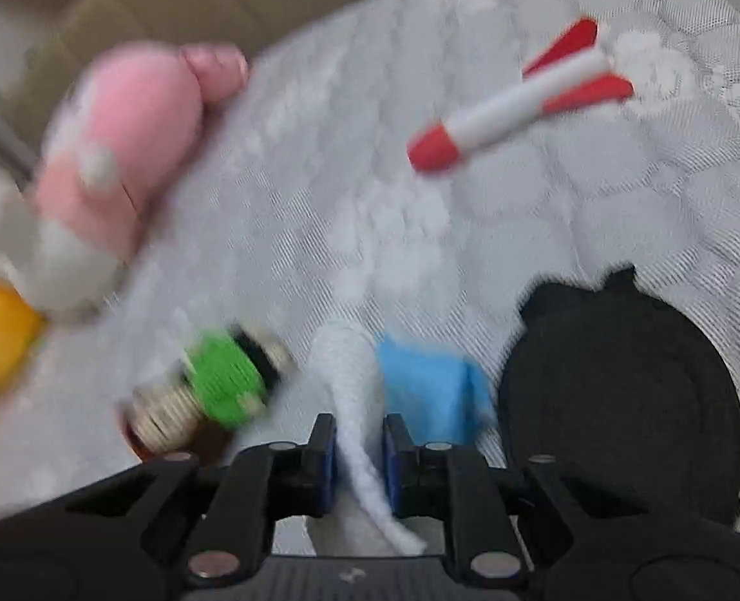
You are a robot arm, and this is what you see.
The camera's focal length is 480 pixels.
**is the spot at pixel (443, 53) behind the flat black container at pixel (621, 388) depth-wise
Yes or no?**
yes

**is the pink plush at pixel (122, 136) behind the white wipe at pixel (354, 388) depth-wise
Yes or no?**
yes

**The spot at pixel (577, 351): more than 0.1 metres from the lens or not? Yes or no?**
yes

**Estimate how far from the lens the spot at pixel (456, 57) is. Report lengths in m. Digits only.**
0.434

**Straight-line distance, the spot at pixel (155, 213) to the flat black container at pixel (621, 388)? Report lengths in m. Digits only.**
0.616

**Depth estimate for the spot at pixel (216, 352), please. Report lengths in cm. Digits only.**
32.4

